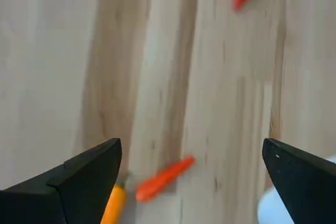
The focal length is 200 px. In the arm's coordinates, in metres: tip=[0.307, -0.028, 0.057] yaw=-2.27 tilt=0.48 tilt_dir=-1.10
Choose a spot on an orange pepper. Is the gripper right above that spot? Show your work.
Orange pepper: pixel (163, 179)
Spot straight below the gripper: (172, 142)
Offset right in the image ≈ -0.008 m
Offset up in the image ≈ -0.029 m
Image right, in the arm's axes = (cos(yaw), sin(yaw)) = (cos(-2.27), sin(-2.27)) = (-0.644, -0.765)
Image up, in the arm's axes = (-sin(yaw), cos(yaw)) = (0.765, -0.644)
Move = offset right · image right + offset up · image up = -0.008 · (-0.644, -0.765) + (-0.029) · (0.765, -0.644) = (-0.017, 0.025) m
Goal = tip + move = (0.307, -0.028) + (-0.017, 0.025) = (0.290, -0.003) m
Length of the move = √((-0.017)² + 0.025²) = 0.030 m
Lined up (within 0.02 m)? 0.030 ≥ 0.02, so no
